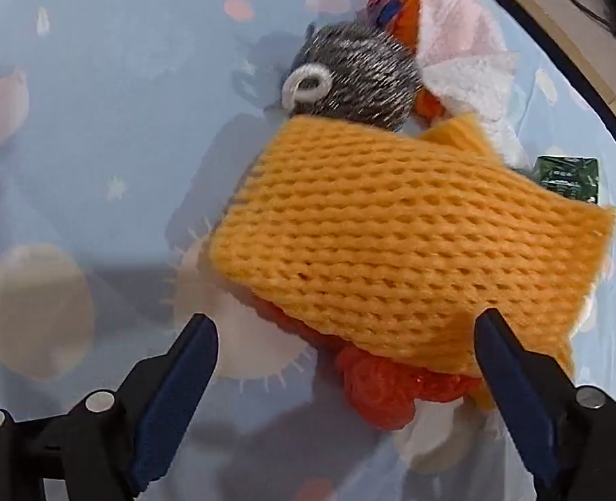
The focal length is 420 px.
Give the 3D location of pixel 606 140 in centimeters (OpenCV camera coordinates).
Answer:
(31.8, -10.9, 34.8)

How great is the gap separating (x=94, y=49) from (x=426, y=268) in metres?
0.176

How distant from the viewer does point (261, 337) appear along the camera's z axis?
16.3cm

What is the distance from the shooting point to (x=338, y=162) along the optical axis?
13.9 cm

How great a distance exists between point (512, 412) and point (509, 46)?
33.5 cm

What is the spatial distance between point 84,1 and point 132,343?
0.562ft

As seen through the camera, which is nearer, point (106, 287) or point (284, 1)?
point (106, 287)

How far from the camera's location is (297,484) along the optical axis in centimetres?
15.1

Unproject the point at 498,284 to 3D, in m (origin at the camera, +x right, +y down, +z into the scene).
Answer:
(0.059, 0.012, 0.121)

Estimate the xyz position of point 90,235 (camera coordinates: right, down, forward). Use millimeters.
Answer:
(-85, -4, 146)

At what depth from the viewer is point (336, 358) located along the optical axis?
0.565 feet

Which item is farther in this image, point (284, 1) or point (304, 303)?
point (284, 1)

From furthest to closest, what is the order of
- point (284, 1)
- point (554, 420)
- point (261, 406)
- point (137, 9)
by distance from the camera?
point (284, 1) → point (137, 9) → point (261, 406) → point (554, 420)

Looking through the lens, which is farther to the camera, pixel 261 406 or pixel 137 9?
pixel 137 9

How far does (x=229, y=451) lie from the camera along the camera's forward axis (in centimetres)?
14.5

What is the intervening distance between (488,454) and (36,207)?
241mm

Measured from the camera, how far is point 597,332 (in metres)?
0.254

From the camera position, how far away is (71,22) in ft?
0.528

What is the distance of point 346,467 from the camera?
16.0cm

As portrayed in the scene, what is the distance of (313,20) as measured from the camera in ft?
0.732

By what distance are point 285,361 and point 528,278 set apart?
97 mm

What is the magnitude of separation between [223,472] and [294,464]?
0.029 meters

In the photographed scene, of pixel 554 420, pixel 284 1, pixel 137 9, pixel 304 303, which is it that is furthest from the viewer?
pixel 284 1
